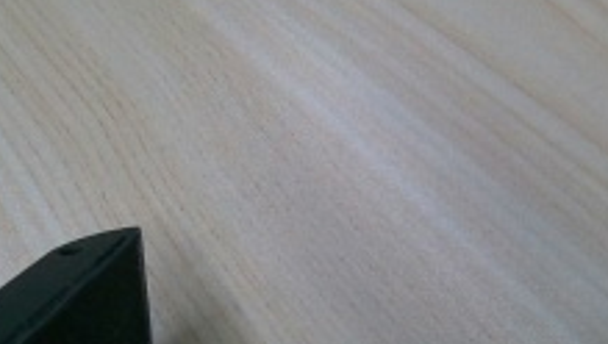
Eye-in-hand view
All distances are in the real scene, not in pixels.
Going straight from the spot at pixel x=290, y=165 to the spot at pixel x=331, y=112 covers 1.4 centimeters.
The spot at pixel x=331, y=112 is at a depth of 12.2 centimeters.
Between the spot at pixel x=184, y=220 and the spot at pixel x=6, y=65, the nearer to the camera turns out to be the spot at pixel x=184, y=220.
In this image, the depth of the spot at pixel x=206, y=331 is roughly 10.2 centimeters.
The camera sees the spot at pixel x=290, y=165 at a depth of 11.7 centimeters.
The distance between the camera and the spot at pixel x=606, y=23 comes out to 12.6 centimeters.
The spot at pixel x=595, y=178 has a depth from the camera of 10.8 centimeters.
